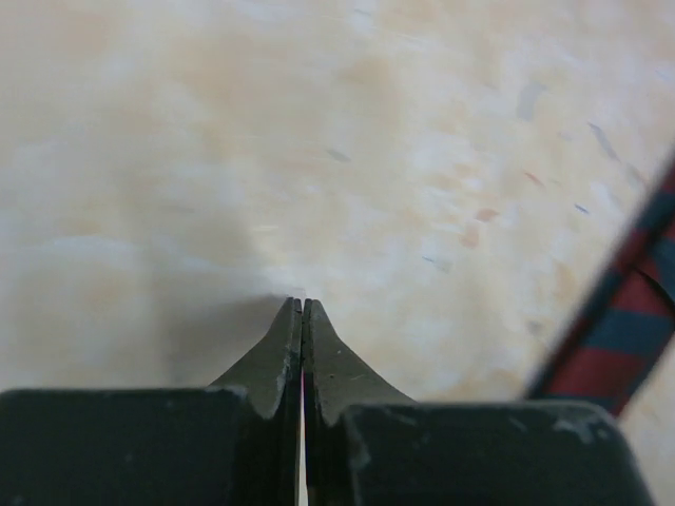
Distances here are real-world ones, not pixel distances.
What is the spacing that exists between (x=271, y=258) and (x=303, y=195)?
0.03 metres

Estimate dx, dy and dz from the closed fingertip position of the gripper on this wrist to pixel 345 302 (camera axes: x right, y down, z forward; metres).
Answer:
(0.014, -0.002, 0.015)

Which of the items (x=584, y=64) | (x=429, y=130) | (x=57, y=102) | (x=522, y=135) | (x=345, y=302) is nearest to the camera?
(x=57, y=102)

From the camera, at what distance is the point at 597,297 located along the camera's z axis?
0.750 feet

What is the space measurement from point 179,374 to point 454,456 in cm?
12.1

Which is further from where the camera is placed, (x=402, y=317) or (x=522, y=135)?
(x=522, y=135)

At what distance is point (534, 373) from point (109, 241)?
0.595ft

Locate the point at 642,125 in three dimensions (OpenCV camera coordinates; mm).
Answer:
(161, -67, 251)

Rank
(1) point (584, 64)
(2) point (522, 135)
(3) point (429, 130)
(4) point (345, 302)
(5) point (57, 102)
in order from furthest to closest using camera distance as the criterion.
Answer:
(1) point (584, 64) → (2) point (522, 135) → (3) point (429, 130) → (4) point (345, 302) → (5) point (57, 102)

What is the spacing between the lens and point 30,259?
0.12m

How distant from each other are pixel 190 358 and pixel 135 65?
0.298 feet

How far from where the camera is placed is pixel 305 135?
159 mm

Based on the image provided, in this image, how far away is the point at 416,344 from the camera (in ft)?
0.58

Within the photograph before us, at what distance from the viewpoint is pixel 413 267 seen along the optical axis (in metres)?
0.18

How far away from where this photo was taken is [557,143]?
0.22m

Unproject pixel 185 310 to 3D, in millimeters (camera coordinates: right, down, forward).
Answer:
(-47, 18, 137)

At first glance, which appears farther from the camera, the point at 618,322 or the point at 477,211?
the point at 618,322

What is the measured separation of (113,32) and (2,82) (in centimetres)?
3.4

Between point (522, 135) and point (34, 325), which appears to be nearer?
point (34, 325)

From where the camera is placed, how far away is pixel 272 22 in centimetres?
15.4

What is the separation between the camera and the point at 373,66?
173 mm

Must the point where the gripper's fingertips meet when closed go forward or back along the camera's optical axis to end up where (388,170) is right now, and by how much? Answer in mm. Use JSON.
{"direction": "forward", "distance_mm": 26}

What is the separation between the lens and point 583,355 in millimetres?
213

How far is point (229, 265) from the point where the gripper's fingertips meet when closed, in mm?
28

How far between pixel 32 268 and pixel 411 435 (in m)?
0.12

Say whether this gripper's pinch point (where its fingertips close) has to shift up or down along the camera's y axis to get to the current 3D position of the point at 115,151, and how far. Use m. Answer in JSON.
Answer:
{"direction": "up", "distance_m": 0.049}

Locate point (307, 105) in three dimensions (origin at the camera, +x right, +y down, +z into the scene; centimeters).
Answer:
(-1.1, -5.2, 15.9)
